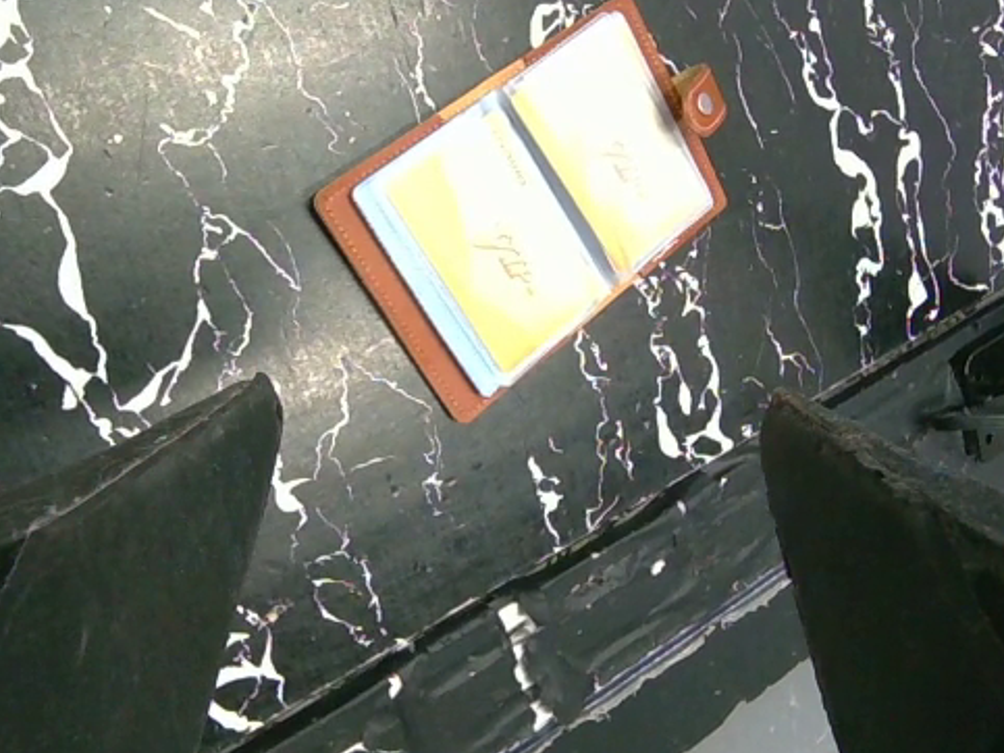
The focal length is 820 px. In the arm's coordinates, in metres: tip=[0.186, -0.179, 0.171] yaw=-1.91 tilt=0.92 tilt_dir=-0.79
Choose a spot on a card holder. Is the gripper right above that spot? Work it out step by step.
Card holder: at (691, 100)
Going straight down, the gripper lands at: (301, 318)
Error right in the image ~ 0.149 m
Error up in the image ~ 0.083 m
Image right, in the arm's axes = (cos(yaw), sin(yaw)) = (cos(-1.91), sin(-1.91)) = (-0.333, -0.943)
Image up, in the arm's axes = (-sin(yaw), cos(yaw)) = (0.943, -0.333)
Move = error right * image right + error up * image up = 0.149 * (-0.333, -0.943) + 0.083 * (0.943, -0.333) = (0.029, -0.168) m
Goal = tip + move = (0.186, -0.179) + (0.029, -0.168) = (0.215, -0.347) m
Length of the move = sqrt(0.029**2 + (-0.168)**2) = 0.170 m
Lined up (within 0.02 m)? 0.170 >= 0.02, so no
